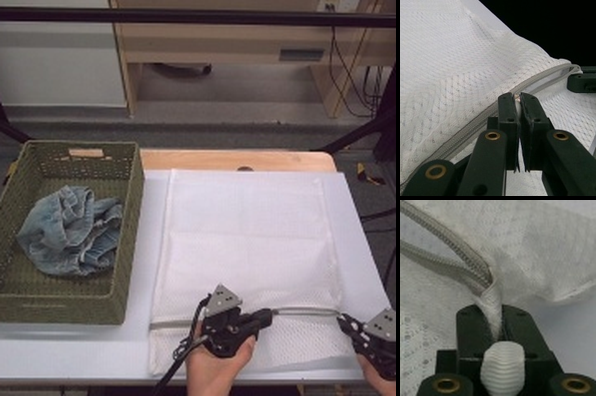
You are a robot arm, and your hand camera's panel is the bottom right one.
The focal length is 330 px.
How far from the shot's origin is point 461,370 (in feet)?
0.26

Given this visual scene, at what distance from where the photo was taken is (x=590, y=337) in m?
0.18

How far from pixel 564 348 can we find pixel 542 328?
0.60 inches

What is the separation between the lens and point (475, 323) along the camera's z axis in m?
0.10

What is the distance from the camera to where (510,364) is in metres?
0.08

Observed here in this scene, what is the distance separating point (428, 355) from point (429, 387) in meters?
0.06

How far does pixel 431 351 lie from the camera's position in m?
0.13

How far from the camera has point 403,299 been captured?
0.464 feet

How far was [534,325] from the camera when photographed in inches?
3.82

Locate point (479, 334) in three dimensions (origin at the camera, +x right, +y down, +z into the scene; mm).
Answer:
(-5, 10, 90)

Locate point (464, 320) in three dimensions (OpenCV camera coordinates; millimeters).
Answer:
(-10, 7, 98)

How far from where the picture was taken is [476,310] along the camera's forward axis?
4.43 inches

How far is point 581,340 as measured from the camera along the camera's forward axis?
180mm

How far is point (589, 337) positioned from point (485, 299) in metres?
0.09

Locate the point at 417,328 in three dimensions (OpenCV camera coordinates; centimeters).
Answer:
(-3.3, 1.2, 13.2)

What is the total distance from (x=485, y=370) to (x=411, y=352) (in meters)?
0.06

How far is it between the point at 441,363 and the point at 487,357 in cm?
1.5
